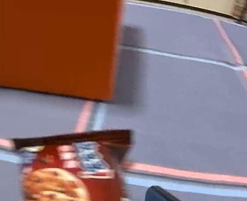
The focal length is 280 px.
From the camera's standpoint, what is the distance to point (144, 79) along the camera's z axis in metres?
0.262

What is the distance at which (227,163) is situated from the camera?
0.633 feet

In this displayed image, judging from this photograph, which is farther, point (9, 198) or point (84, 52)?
point (84, 52)

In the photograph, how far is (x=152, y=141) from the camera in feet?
0.655

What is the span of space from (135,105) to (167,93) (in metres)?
0.037

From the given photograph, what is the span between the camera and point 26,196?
0.122m

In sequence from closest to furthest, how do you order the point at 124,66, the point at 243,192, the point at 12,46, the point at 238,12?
1. the point at 243,192
2. the point at 12,46
3. the point at 124,66
4. the point at 238,12

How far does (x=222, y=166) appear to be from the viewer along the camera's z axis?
0.621 ft

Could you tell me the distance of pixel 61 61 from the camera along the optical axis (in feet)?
0.671

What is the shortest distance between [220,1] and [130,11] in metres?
1.191

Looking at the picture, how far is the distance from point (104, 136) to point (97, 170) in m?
0.025

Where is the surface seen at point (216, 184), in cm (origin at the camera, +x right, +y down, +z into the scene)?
(6.3, 5.3, 17.6)

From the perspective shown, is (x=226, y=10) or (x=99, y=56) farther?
(x=226, y=10)

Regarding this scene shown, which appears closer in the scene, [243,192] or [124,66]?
[243,192]

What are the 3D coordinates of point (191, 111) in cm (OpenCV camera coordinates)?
(5.7, 0.8, 23.4)

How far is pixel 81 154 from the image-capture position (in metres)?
0.148

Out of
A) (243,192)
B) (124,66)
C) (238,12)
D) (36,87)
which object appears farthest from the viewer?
(238,12)

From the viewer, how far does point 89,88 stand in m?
0.219

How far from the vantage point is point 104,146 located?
0.516 feet

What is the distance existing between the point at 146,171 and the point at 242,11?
4.462 feet

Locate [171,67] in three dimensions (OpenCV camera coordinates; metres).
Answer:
(0.049, -0.034, 0.287)

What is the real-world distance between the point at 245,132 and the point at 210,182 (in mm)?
69

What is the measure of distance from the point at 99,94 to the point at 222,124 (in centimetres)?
10.3
